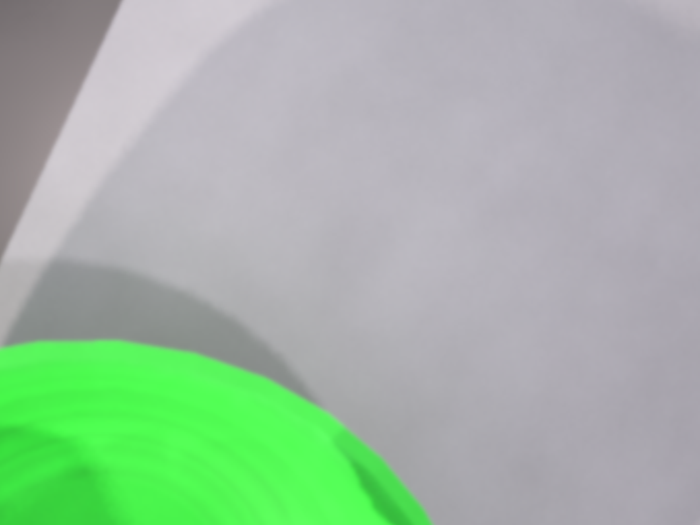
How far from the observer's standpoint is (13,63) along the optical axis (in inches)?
6.39

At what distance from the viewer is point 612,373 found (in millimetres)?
202

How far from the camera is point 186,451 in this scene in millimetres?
177

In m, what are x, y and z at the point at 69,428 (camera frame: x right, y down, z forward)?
(-0.058, 0.034, 0.169)

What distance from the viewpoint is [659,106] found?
19.3 centimetres

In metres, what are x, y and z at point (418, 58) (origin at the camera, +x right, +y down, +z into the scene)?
(0.014, -0.044, 0.179)

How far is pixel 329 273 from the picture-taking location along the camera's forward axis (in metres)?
0.184

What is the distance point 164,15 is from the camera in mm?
166

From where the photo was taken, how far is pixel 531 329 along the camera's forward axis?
196 mm

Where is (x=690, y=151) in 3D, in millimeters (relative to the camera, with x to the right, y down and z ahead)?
(77, -25, 197)

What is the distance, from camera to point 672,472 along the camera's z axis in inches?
8.27

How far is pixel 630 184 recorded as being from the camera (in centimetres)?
19.5
